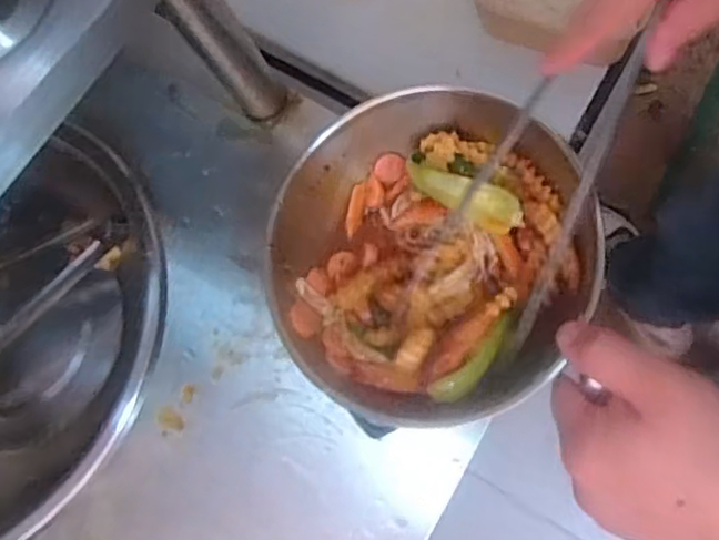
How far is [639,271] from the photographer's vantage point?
1.19m

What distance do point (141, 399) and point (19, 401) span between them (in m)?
0.11

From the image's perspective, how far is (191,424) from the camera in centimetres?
59.5

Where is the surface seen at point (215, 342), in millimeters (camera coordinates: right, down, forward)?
(-104, 49, 605)

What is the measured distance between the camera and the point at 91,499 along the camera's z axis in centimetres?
59.2

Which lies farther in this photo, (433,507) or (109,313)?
(109,313)

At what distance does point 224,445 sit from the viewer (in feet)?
1.94

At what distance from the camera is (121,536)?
0.59 meters

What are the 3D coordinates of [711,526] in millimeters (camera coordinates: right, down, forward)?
(146, 103, 314)

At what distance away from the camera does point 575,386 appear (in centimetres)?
36.9

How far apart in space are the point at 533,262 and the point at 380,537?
23.7cm

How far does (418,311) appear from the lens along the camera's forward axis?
1.445 feet

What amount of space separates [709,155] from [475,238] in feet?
3.52

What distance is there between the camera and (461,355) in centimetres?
41.5

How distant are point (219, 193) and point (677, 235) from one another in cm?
55.3

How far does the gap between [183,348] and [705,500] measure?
402 mm

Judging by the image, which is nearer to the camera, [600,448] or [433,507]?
[600,448]

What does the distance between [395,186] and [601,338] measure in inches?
7.04

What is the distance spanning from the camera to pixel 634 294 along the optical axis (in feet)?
3.93

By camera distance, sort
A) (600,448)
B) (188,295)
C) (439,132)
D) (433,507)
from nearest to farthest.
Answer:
(600,448)
(439,132)
(433,507)
(188,295)

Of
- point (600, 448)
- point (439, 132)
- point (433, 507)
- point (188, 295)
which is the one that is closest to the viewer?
point (600, 448)

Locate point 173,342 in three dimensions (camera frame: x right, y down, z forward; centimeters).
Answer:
(-13.6, 4.8, 61.3)
